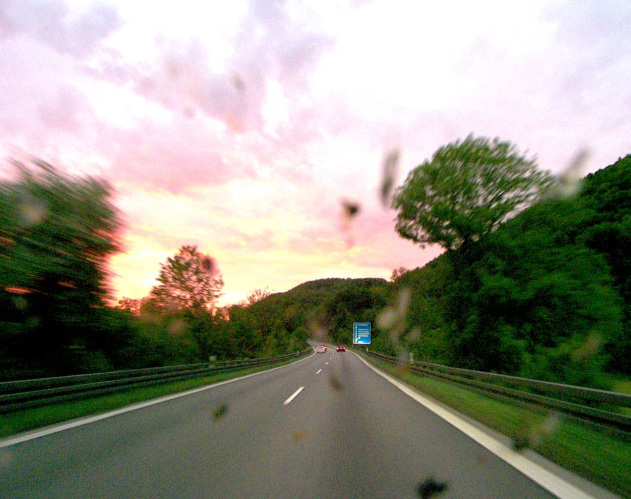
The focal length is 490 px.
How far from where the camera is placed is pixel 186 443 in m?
7.65

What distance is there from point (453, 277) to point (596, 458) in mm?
32171

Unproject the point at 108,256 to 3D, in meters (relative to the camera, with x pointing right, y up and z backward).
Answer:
(-8.01, -0.36, -19.98)

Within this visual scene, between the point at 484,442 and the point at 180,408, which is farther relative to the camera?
the point at 180,408

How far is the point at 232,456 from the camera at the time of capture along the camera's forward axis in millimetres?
6603

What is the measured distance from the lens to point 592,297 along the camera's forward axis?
2994cm

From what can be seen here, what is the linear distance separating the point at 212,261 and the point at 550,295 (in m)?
30.5

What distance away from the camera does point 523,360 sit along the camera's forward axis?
24.0 m

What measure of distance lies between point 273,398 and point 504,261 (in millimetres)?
21285

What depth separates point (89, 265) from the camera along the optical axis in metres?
18.1

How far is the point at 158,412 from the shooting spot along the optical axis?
11.9 metres

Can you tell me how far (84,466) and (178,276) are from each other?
4278 centimetres

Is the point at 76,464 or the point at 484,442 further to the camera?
the point at 484,442

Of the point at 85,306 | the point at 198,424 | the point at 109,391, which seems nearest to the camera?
the point at 198,424

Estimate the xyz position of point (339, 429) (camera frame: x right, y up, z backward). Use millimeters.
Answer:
(445, -3284, -8727)

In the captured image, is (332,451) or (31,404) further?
(31,404)

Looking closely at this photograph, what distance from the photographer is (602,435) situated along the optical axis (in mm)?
5796

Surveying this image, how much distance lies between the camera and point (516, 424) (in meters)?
8.07

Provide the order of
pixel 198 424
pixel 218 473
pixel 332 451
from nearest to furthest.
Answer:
pixel 218 473 < pixel 332 451 < pixel 198 424

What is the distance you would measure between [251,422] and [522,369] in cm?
1894

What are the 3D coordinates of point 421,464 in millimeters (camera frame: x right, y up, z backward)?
(1371, -2718, -5938)

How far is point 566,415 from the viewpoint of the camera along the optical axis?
23.4ft

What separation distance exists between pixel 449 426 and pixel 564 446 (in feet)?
9.65
